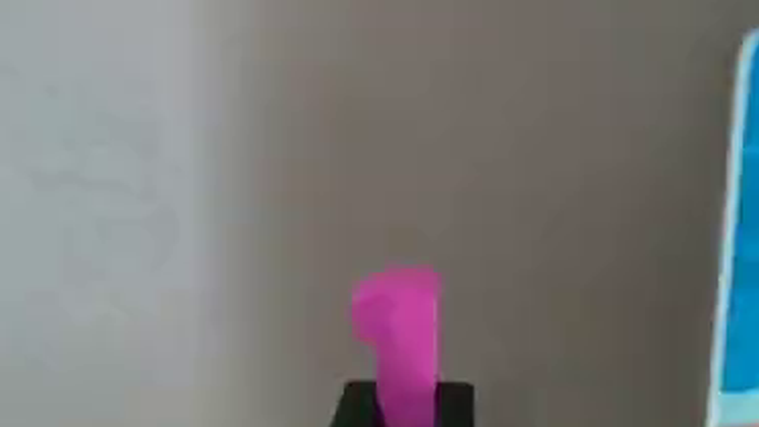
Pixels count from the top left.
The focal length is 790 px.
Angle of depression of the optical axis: 77°
